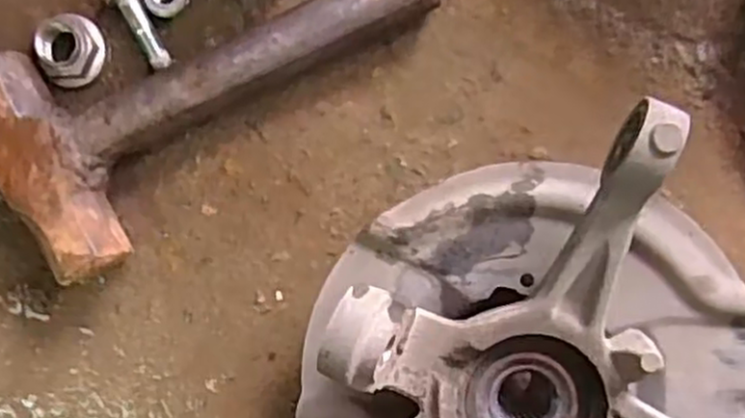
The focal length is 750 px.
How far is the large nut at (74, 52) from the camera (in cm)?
43.1
